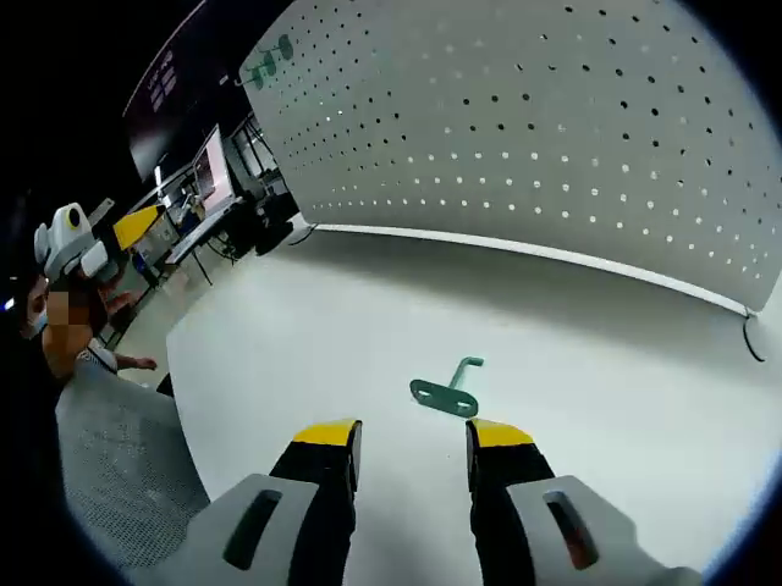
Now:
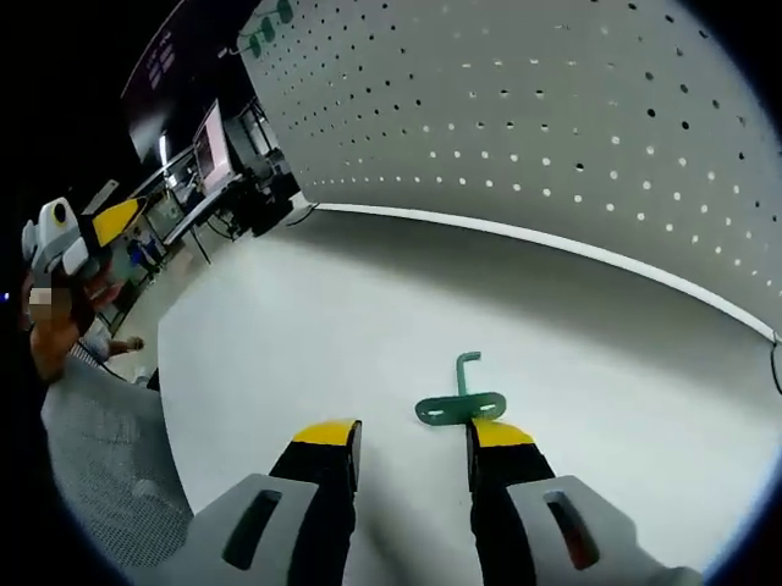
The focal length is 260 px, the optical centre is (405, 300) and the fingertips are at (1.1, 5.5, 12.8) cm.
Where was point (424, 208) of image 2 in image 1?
[420, 227]
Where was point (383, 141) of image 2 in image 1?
[379, 169]
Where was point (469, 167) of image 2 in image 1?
[461, 191]
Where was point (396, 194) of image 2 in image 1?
[392, 215]
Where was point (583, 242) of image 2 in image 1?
[569, 250]
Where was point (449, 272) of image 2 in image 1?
[445, 281]
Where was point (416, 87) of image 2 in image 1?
[408, 121]
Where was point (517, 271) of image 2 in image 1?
[507, 278]
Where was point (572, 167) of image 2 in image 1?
[559, 188]
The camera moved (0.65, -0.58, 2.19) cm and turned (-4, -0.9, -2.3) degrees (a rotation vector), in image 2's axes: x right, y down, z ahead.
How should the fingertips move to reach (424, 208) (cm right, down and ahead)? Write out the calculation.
Same point in image 1: (420, 227)
Lens distortion: small
Without the rotation = (420, 227) rotated by (4, 0.9, 2.3) degrees = (428, 208)
Disparity in x = 428 − 424 = 4 px, too small to triangulate
Estimated depth ≈ 26.2 cm
Right of the camera ≈ 2.0 cm
Down from the camera ≈ -9.7 cm
Offset = (right, down, depth) − fingertips = (2.0, -9.7, 26.2) − (1.1, 5.5, 12.8) = (0.9, -15.2, 13.4) cm
Would closing now pinch that exact spot? no
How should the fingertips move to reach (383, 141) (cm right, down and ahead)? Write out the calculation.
Same point in image 1: (379, 169)
Lens distortion: too large to triangulate
Estimated depth ≈ 22.5 cm
Right of the camera ≈ -2.2 cm
Down from the camera ≈ -16.0 cm
Offset = (right, down, depth) − fingertips = (-2.2, -16.0, 22.5) − (1.1, 5.5, 12.8) = (-3.3, -21.5, 9.7) cm
Would closing now pinch that exact spot? no
